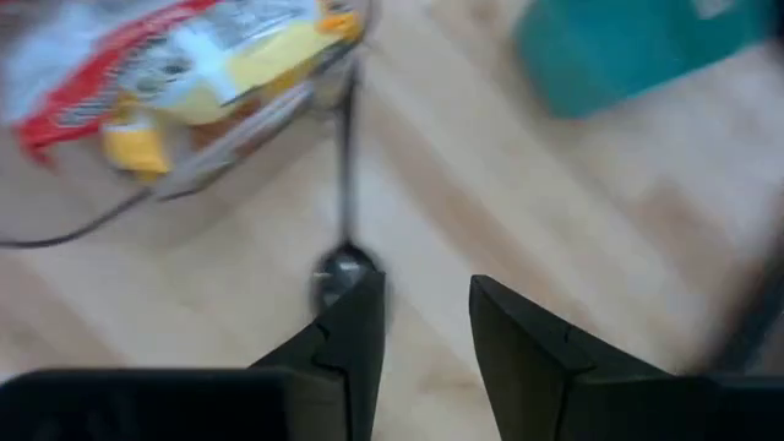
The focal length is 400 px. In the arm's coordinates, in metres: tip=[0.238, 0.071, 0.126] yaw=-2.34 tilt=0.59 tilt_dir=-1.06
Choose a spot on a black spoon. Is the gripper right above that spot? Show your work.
Black spoon: pixel (347, 263)
Spot straight below the gripper: (365, 298)
Offset right in the image ≈ -0.012 m
Offset up in the image ≈ 0.020 m
Image right, in the arm's axes = (cos(yaw), sin(yaw)) = (cos(-2.34), sin(-2.34)) = (-0.696, -0.718)
Image up, in the arm's axes = (-sin(yaw), cos(yaw)) = (0.718, -0.696)
Move = offset right · image right + offset up · image up = -0.012 · (-0.696, -0.718) + 0.020 · (0.718, -0.696) = (0.023, -0.005) m
Target = tip + move = (0.238, 0.071) + (0.023, -0.005) = (0.261, 0.066) m
Length of the move = √(0.023² + (-0.005)²) = 0.024 m
Lined up (within 0.02 m)? 0.024 ≥ 0.02, so no
